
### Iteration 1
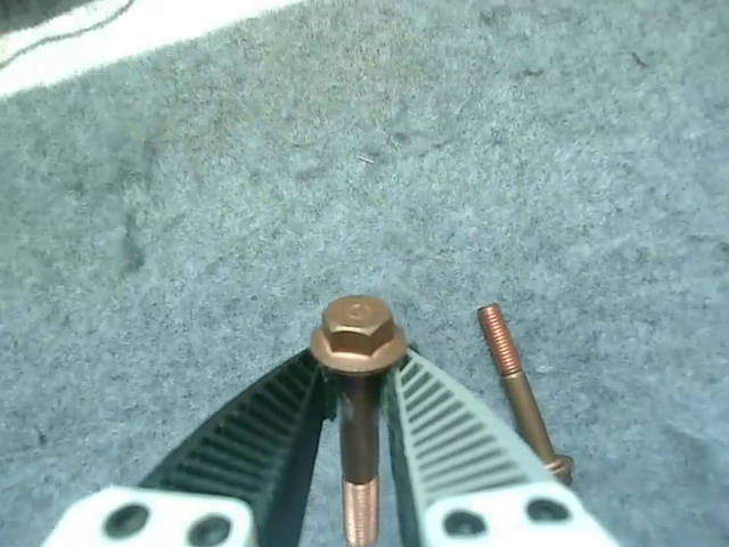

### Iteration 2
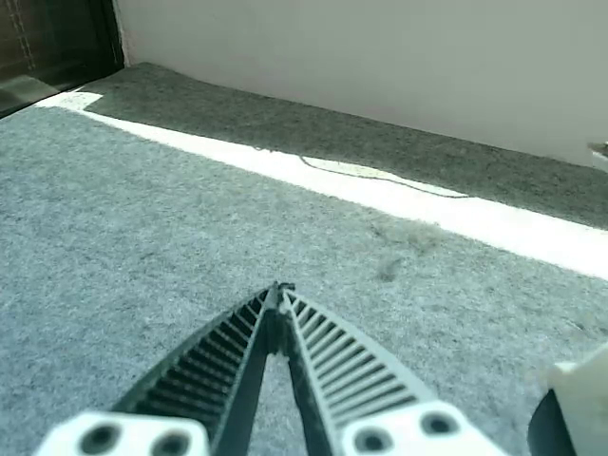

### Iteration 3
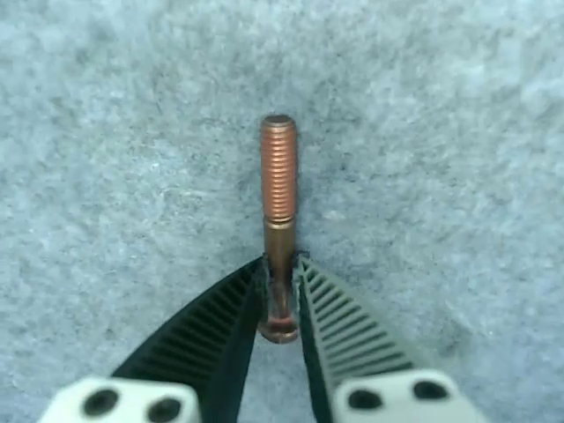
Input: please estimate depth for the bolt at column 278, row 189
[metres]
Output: 0.106 m
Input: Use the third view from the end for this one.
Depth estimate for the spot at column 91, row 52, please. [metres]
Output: 0.245 m
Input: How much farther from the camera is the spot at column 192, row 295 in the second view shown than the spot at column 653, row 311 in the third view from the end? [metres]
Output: 0.065 m
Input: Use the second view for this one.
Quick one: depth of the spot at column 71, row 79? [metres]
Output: 0.532 m
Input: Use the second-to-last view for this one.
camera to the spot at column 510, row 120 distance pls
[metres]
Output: 0.418 m
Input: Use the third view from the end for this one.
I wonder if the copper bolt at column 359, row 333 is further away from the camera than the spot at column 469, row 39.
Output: nope
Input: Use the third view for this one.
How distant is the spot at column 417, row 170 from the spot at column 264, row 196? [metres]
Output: 0.042 m
